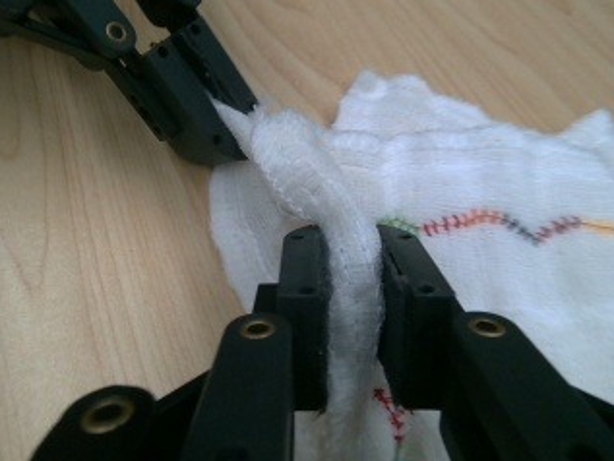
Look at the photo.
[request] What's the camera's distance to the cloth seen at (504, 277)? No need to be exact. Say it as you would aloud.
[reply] One hundred thirty-two millimetres
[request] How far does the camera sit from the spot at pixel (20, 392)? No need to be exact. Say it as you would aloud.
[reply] One hundred thirteen millimetres
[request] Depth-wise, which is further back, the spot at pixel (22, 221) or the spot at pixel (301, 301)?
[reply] The spot at pixel (22, 221)
